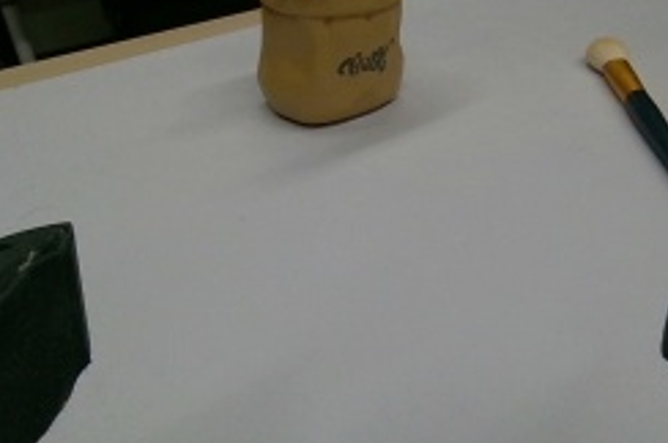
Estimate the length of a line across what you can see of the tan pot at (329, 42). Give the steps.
True span ≈ 7.5 cm
Opposite edges: (261, 20), (401, 20)
Span in pixels = 401 − 261 = 140 px
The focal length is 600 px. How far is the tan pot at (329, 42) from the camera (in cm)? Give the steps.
Depth = focal length × true span / span in pixels = 600 × 7.5 / 140 = 32.1 cm
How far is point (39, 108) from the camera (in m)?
0.360
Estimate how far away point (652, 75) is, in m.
0.377
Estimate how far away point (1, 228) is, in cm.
26.1
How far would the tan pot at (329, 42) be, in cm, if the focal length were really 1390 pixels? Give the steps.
Depth = focal length × true span / span in pixels = 1390 × 7.5 / 140 = 74.5 cm
